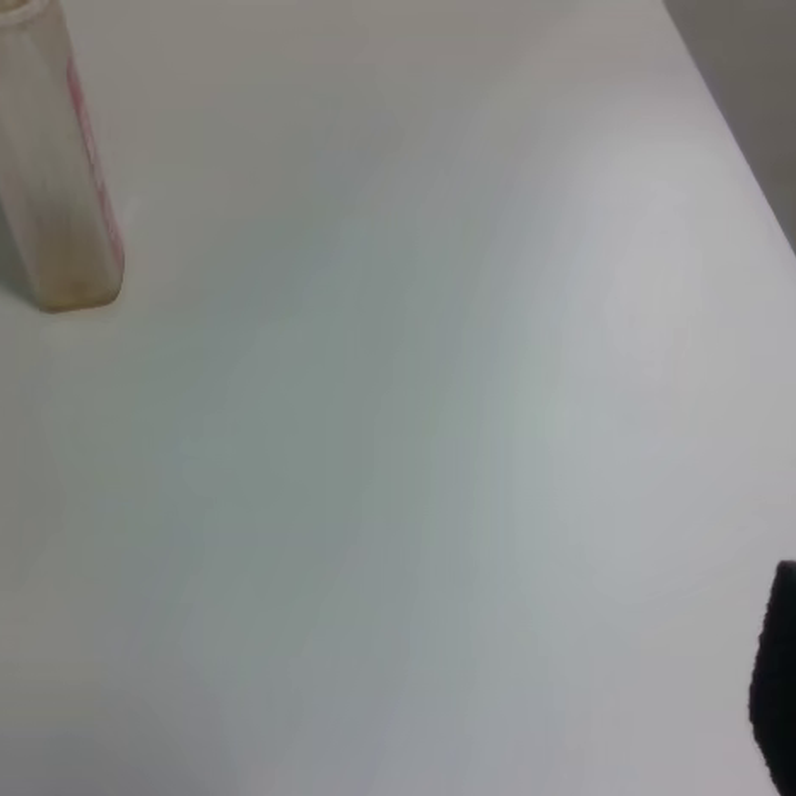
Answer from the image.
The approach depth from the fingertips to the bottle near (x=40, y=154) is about 30.2 centimetres.
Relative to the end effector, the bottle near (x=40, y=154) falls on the left.
